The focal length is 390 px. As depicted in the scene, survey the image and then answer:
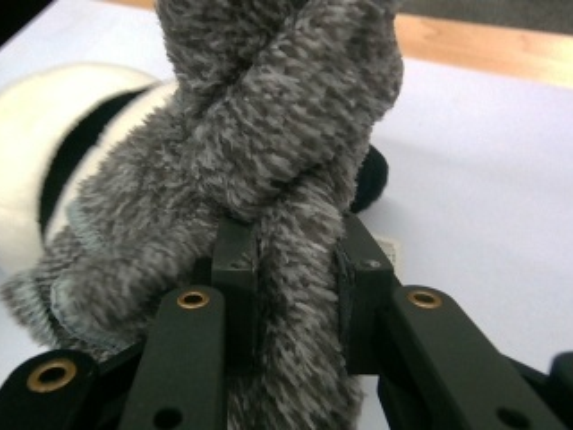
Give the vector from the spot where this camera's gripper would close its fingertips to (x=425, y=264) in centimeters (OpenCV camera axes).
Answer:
(7.8, 2.1, 11.2)

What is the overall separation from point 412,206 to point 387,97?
0.17 m

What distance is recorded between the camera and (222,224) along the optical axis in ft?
0.29

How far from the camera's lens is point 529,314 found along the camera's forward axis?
0.20 meters

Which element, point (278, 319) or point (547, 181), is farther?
point (547, 181)

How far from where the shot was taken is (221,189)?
0.09 meters

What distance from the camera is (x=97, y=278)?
0.09m

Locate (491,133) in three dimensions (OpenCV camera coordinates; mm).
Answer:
(131, -53, 262)

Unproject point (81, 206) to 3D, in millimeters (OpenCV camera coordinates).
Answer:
(-58, -2, 106)

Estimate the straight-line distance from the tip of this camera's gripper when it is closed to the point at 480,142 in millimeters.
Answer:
200

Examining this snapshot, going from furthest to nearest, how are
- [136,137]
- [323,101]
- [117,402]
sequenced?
[136,137] > [323,101] > [117,402]

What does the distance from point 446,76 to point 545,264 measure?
151 mm

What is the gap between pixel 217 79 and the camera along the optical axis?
3.34 inches

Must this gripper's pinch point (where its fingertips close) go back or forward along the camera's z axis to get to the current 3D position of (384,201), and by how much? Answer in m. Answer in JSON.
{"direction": "forward", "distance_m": 0.137}

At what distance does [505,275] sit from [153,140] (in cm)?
19.5

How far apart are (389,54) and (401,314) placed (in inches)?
2.15

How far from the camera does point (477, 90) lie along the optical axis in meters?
0.28

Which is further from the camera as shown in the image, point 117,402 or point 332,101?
point 332,101

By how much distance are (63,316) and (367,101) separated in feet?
0.28

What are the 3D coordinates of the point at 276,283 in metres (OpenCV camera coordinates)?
(-0.002, 0.014, 0.081)

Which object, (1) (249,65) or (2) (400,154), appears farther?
(2) (400,154)

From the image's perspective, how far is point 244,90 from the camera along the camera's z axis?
82 millimetres

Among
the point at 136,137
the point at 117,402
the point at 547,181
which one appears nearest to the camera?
the point at 117,402

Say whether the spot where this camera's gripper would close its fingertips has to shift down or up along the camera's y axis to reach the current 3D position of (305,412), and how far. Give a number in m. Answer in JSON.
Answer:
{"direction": "down", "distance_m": 0.031}

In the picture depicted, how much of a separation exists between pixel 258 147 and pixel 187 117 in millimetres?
22

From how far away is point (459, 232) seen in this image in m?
0.23

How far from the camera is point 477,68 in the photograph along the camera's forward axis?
0.32 m
